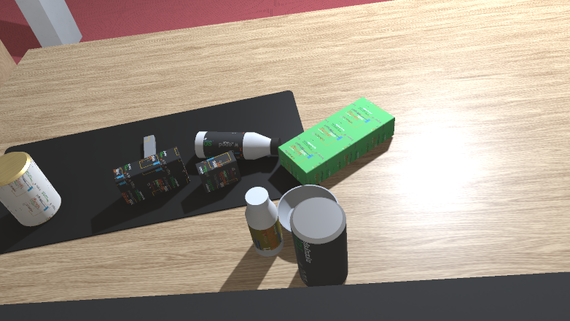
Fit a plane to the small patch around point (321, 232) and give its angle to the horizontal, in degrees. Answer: 0
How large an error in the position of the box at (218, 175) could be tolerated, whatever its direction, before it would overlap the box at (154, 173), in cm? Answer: 2.1
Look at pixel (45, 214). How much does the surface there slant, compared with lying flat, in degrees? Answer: 90
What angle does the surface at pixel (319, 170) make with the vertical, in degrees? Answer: 1
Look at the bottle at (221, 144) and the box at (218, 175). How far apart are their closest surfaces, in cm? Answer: 1.1
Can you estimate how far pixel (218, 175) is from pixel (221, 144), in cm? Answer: 6.1
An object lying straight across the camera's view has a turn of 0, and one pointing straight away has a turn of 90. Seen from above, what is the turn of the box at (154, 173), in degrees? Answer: 23
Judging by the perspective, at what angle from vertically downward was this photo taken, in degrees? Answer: 44
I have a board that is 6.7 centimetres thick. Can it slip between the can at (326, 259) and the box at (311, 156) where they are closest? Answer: yes
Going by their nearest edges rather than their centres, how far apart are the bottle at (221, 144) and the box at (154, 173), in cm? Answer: 2.6
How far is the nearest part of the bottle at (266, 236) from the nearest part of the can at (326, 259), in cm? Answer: 3.5
